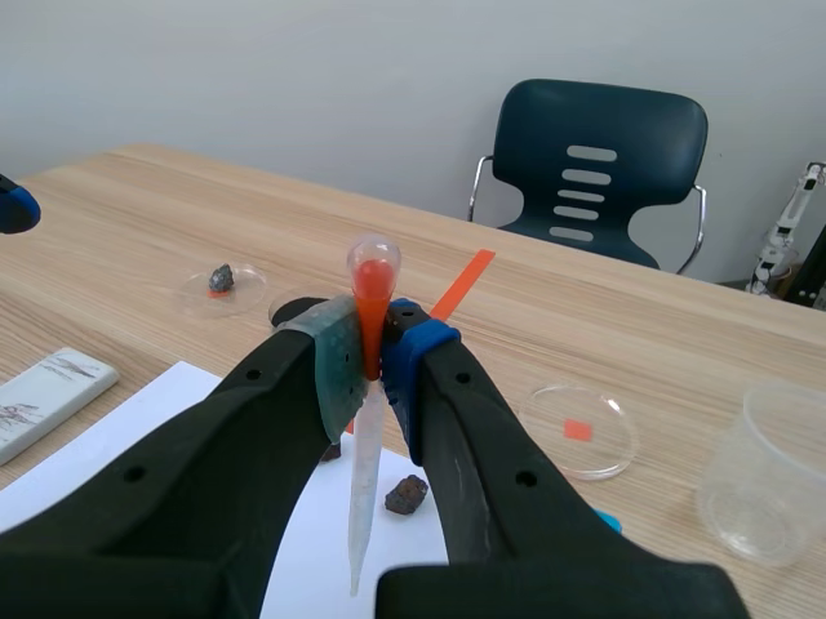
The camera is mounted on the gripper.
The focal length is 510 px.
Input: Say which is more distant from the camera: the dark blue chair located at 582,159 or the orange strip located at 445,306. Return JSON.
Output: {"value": "dark blue chair"}
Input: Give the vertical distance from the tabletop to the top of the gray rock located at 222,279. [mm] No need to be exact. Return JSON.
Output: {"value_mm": 22}
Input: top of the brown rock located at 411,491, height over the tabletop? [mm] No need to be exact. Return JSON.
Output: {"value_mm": 20}
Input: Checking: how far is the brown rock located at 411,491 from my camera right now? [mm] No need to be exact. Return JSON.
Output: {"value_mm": 328}
